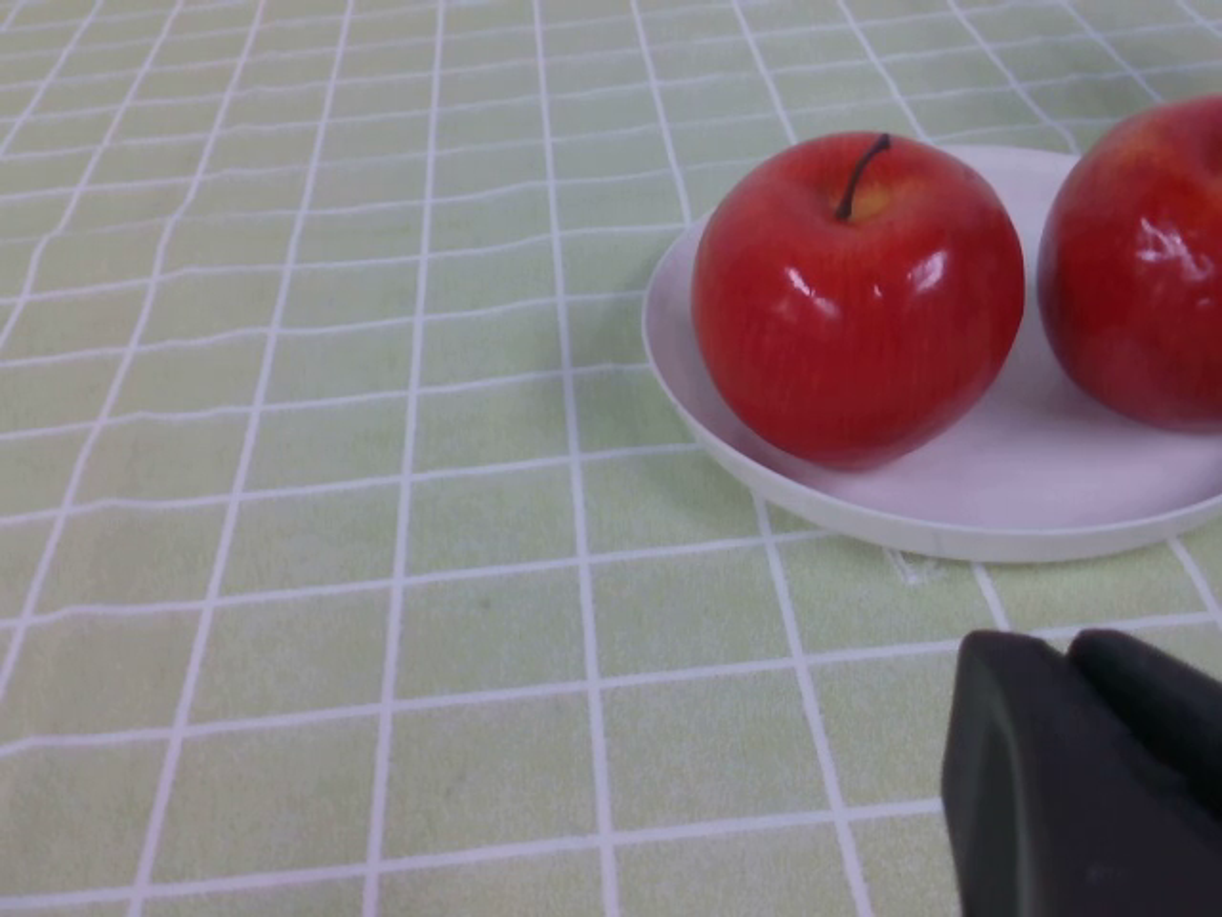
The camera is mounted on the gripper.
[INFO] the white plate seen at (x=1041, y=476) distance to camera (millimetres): 301
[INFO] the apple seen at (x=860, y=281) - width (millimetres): 82
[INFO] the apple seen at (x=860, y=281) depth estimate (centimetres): 26
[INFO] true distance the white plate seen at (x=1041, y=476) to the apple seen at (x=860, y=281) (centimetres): 8
